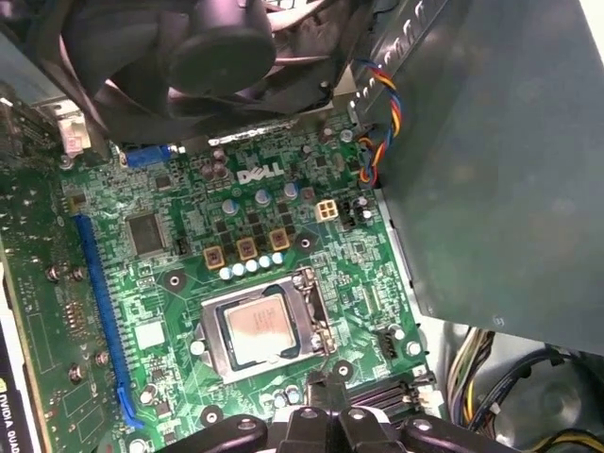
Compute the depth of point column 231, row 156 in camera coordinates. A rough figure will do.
~0.22 m
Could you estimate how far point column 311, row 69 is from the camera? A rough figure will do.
~0.15 m
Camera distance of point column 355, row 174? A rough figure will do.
~0.23 m
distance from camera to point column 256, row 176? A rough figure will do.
~0.22 m
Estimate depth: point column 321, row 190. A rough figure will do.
~0.22 m
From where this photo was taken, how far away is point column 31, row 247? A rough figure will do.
~0.14 m
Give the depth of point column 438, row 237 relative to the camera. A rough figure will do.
~0.19 m
